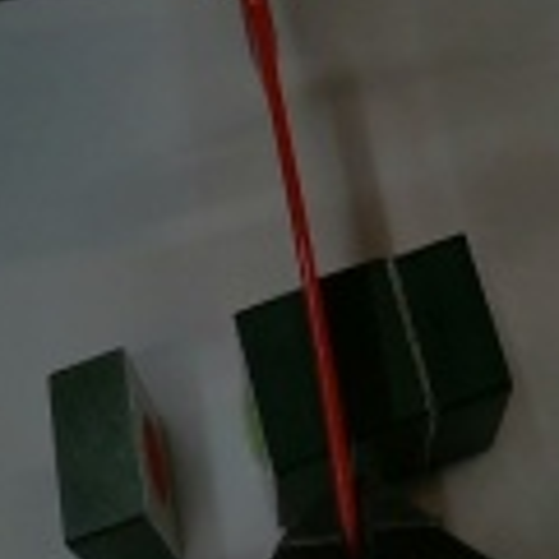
**I'd like the distance from the camera to point 265,293. Reply in plain English.**
Close to 21.0 centimetres.

**Judge whether the sushi roll seen at 390,367 lies more than 9.1 centimetres away from the camera. Return a boolean. Write "unknown" for anything that's not in the picture.**
true

**Work out how far point 311,113 is from point 496,496. Reply in plain English.**
Roughly 11.1 centimetres.

